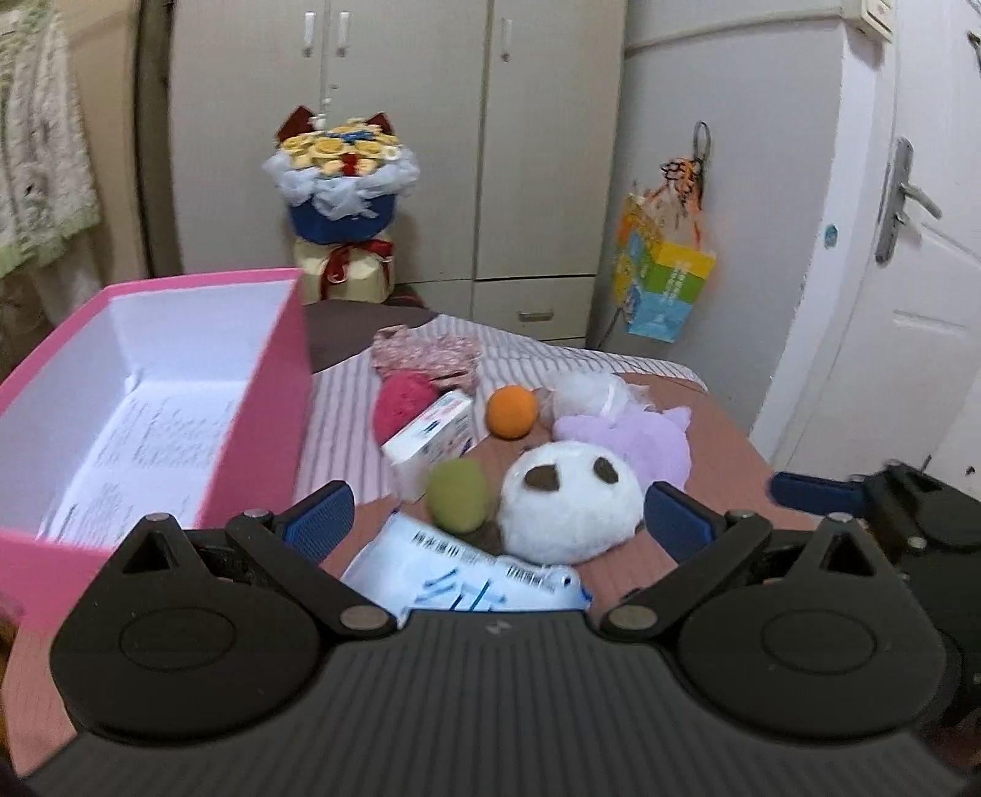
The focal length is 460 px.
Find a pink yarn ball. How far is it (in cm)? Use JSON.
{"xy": [402, 402], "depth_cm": 31.5}
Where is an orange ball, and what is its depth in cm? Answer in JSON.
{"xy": [512, 412], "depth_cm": 34.7}
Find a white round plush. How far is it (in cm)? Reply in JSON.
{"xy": [568, 503], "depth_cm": 23.2}
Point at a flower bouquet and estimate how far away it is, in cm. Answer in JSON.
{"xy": [344, 203], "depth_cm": 65.5}
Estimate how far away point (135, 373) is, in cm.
34.7
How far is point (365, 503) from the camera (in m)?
0.29
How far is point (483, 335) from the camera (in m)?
0.57
